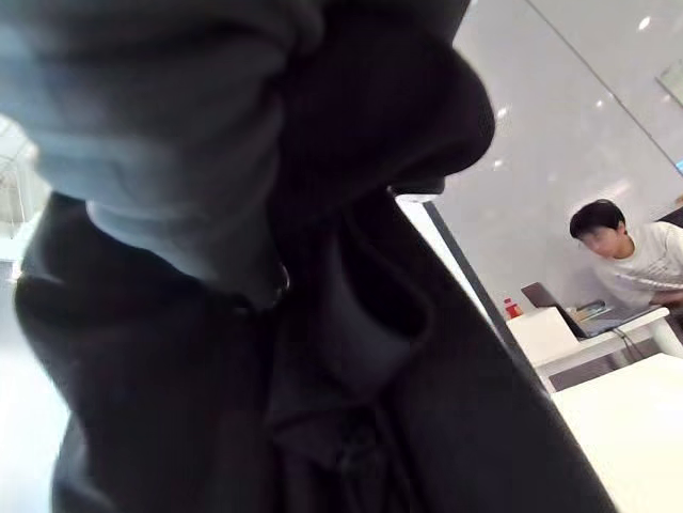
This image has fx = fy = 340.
Operator: Estimate the real-world distance between the surface at (x=544, y=438) and the surface at (x=298, y=141). [cm] Number only.
Robot: 8.1
Operator: Estimate the real-world distance between the surface at (x=361, y=401) and the surface at (x=397, y=44). [cm] Number only.
Robot: 7.7
Operator: Estimate the real-world distance between the surface at (x=258, y=140) and the surface at (x=215, y=187). [cm] Number only.
Robot: 1.3
Operator: Tell me if the surface at (x=397, y=44) is nearer to the camera than 4 cm. Return a boolean.
Robot: false
Operator: Camera distance of the surface at (x=298, y=141) (cm)? Number only.
Robot: 7.3
Operator: distance from camera to the surface at (x=544, y=438) (cm)? Number only.
Robot: 6.9
Operator: What's the distance from my viewpoint to the surface at (x=196, y=412) (cm)? Number only.
Robot: 7.9
Operator: Tell me the distance from the viewpoint to the surface at (x=215, y=187). [cm] Number only.
Robot: 6.6
